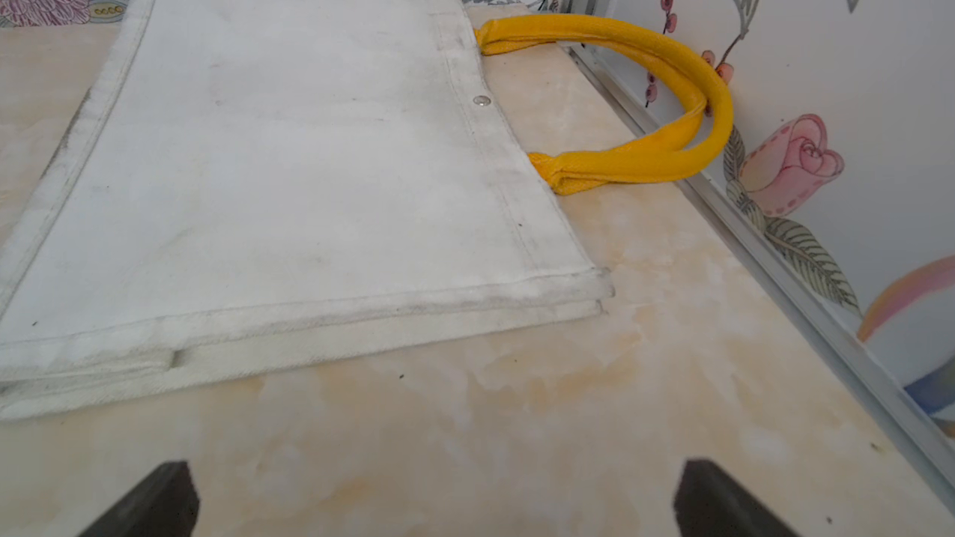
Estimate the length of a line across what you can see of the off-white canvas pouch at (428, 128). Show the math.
Real span ≈ 41.6 cm
Edge pixels: (31, 201), (712, 77)
Span in pixels = √((712 - 31)² + (201 - 77)²) = 692 px
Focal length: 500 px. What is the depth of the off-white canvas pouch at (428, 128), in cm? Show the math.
Depth = focal length × real span / span in pixels = 500 × 41.6 / 692 = 30.1 cm
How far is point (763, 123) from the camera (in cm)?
33.3
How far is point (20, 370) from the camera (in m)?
0.171
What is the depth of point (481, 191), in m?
0.257
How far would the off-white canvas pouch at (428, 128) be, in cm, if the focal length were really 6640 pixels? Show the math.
Depth = focal length × real span / span in pixels = 6640 × 41.6 / 692 = 399.2 cm
